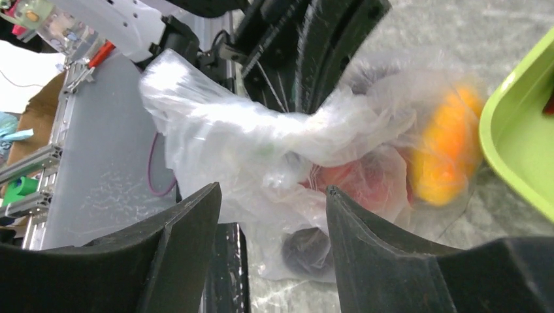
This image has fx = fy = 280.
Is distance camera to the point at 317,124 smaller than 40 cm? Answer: Yes.
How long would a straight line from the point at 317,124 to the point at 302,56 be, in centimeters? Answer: 4.1
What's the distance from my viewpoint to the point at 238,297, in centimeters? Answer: 36.5
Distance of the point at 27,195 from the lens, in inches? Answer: 25.6
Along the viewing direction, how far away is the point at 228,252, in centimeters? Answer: 39.4
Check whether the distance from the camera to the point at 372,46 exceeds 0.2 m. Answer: Yes.
